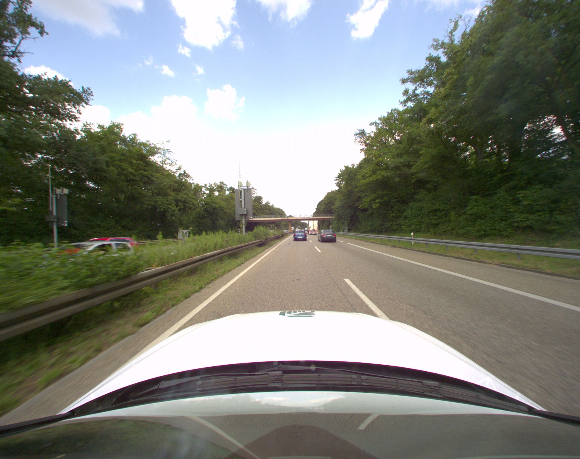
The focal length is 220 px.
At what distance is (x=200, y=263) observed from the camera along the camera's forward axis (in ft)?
22.4

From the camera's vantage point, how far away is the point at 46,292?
2.52 m

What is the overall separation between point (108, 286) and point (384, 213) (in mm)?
30768

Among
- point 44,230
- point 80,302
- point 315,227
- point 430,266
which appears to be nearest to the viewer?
point 80,302

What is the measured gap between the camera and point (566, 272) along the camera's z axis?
670 cm

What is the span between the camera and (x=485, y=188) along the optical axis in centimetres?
1775

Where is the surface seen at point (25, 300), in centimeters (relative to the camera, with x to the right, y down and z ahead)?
(-294, 78, 238)

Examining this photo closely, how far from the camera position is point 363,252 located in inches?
543

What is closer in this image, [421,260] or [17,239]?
[421,260]

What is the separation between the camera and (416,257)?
11.4 m

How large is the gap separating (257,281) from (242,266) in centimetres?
278

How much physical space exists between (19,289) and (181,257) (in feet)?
14.6

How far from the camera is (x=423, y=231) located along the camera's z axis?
2086cm

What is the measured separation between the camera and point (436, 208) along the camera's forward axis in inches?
744

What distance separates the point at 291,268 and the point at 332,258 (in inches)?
140

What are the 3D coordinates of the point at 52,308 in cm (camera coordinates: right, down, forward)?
(-300, 99, 270)

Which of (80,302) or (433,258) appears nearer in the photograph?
(80,302)

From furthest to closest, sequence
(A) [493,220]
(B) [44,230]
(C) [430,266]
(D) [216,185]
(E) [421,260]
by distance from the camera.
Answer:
(D) [216,185] → (B) [44,230] → (A) [493,220] → (E) [421,260] → (C) [430,266]

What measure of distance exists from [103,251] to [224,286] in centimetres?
296

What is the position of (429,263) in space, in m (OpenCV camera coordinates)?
(5.92, 1.50, 9.49)

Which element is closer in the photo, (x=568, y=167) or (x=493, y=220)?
(x=568, y=167)

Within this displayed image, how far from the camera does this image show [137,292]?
416cm

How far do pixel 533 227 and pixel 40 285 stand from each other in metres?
17.7
